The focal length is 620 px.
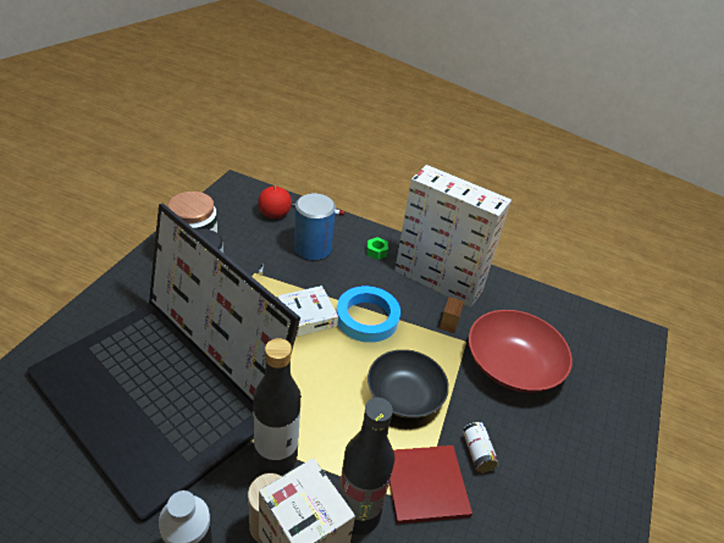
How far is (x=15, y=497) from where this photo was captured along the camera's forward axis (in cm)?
80.3

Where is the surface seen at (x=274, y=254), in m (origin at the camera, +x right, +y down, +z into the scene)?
(-0.169, -0.033, 1.188)

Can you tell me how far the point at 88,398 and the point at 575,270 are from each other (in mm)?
2045

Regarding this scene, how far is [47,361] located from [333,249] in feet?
1.752

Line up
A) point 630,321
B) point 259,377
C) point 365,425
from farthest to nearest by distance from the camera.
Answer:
point 630,321
point 259,377
point 365,425

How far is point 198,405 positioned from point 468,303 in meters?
0.502

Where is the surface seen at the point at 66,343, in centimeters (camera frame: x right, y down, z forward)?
(-46.9, 11.4, 98.6)

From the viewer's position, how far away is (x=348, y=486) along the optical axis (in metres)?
0.750

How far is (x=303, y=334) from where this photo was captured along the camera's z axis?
104.8 centimetres

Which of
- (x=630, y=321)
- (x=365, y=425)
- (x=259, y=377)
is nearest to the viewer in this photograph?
(x=365, y=425)

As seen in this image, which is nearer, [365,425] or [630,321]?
[365,425]

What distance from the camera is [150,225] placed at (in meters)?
2.450

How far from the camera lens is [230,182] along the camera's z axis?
1344 mm

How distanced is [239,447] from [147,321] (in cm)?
28.2

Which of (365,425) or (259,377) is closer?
(365,425)

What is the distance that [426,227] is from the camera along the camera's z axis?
42.69 inches

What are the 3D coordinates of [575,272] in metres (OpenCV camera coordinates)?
(0.855, 0.004, 2.497)

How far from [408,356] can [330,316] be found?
0.485ft

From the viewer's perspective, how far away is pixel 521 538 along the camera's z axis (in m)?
0.834

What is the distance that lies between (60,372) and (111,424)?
0.129 meters

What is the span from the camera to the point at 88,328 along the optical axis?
1.012 metres

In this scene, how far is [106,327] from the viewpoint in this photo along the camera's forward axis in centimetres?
100.2
